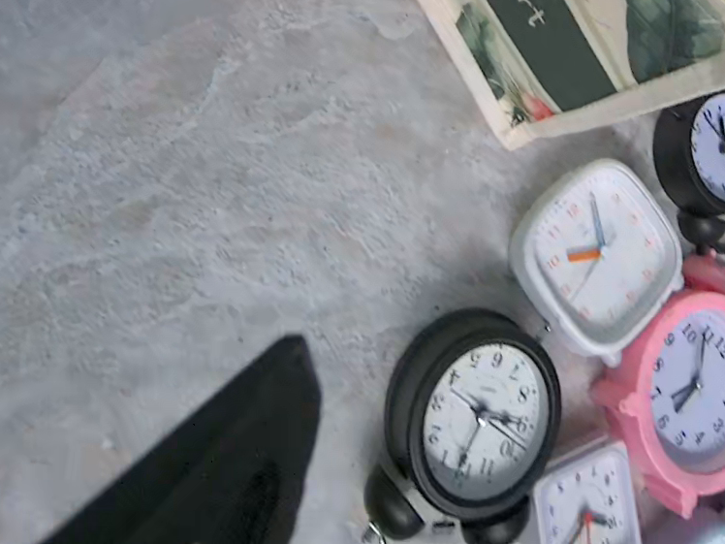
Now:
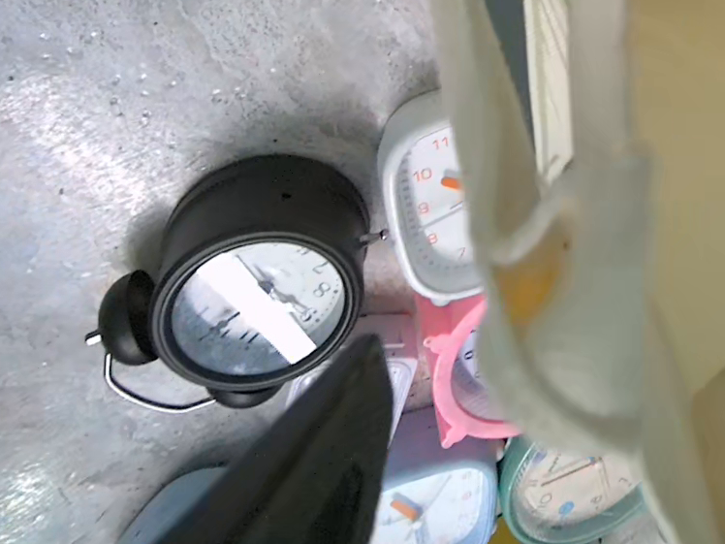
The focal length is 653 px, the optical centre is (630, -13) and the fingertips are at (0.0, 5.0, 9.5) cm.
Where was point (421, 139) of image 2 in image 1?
[537, 231]
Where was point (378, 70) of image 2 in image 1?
[485, 214]
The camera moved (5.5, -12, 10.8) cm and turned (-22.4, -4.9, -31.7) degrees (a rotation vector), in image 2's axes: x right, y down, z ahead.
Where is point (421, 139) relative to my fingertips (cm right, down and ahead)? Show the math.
Match in image 1: (537, 231)
Lens distortion: small
Without the rotation = (537, 231) rotated by (22.4, 4.9, 31.7) degrees = (554, -88)
Disparity in y = -88 − 139 = -227 px
Pixels from centre = -88 − (-13) = -75 px
Depth = (focal length × move down − pixels from centre × move ahead) / disparity = (653 × (-12) − (-75) × 10.8) / (-227) = (-7836 − (-810)) / (-227) = -7026 / (-227) = 31.0 cm
Right of the camera ≈ -9.9 cm
Down from the camera ≈ 6.7 cm
Offset = (right, down, depth) − fingertips = (-9.9, 6.7, 31.0) − (0.0, 5.0, 9.5) = (-9.9, 1.7, 21.5) cm
Between the fingers? no
